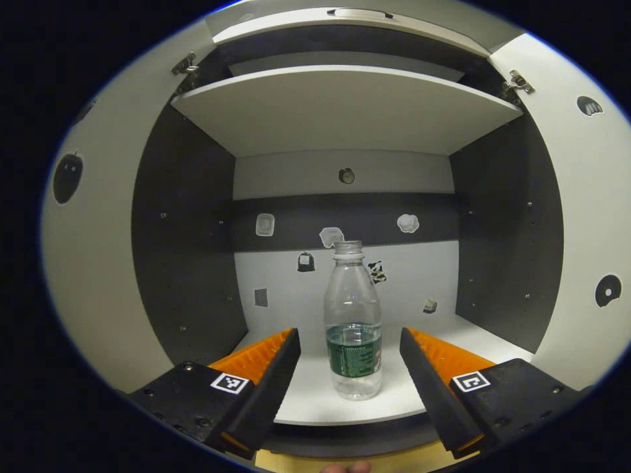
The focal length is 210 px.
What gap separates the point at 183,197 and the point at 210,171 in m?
0.096

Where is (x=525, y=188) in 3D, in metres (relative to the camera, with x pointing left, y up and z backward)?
(-0.307, 0.088, -0.186)

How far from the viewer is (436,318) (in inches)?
15.28

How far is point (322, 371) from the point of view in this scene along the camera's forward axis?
0.267 meters

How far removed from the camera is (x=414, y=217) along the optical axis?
39.3 centimetres

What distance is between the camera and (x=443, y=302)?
0.389 meters

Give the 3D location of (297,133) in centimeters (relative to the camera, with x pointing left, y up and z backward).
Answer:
(3.9, 20.7, -33.4)

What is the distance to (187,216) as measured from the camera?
0.253m

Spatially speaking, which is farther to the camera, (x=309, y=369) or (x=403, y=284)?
(x=403, y=284)

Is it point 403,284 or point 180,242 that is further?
point 403,284

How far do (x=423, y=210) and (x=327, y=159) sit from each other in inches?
9.29

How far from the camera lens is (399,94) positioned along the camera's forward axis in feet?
0.667

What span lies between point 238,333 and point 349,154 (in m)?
0.474

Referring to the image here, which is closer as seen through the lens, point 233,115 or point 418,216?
point 233,115

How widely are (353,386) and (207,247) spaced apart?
11.95 inches

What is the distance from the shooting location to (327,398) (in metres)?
0.196

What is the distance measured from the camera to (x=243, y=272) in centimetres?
40.3
